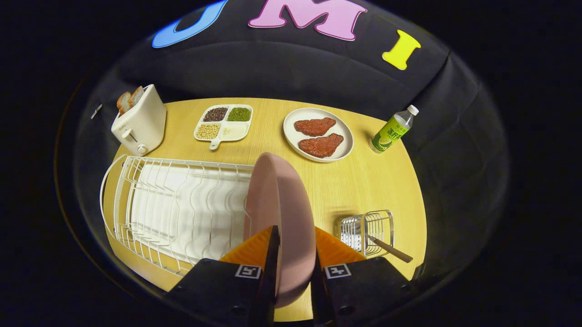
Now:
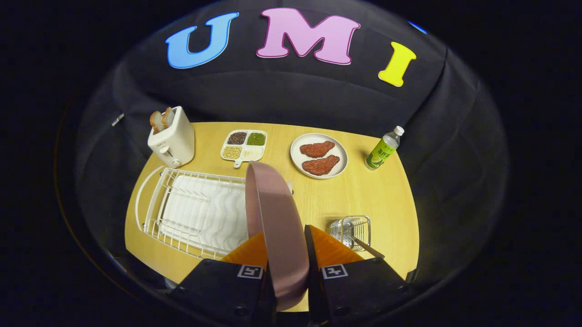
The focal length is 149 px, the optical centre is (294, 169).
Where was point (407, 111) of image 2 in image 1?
[408, 95]
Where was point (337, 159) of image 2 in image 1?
[341, 138]
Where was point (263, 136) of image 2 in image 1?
[247, 111]
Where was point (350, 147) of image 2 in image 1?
[352, 126]
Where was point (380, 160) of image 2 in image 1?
[389, 142]
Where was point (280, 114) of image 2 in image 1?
[269, 87]
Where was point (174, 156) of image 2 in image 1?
[139, 141]
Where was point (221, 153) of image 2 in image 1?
[194, 133]
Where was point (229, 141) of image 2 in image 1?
[205, 119]
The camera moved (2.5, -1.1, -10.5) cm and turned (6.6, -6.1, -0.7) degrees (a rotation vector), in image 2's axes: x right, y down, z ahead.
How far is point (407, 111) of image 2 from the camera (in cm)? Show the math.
Match in image 1: (408, 95)
Lens distortion: too large to triangulate
Depth by eye ~ 57.9 cm
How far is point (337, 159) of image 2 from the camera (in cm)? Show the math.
Match in image 1: (341, 138)
Lens distortion: too large to triangulate
Depth by eye ~ 48.8 cm
